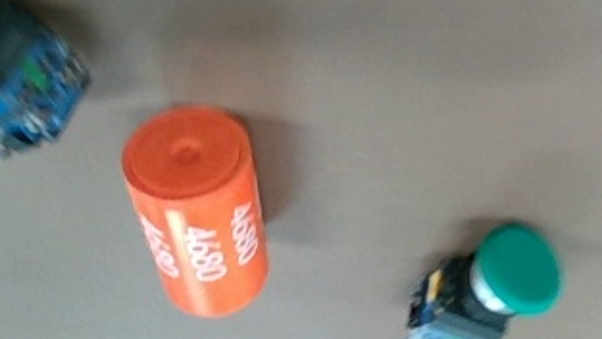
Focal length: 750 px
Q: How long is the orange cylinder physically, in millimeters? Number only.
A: 88
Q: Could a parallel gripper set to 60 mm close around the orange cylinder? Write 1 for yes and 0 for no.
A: 1
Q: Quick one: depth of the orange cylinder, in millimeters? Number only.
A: 257
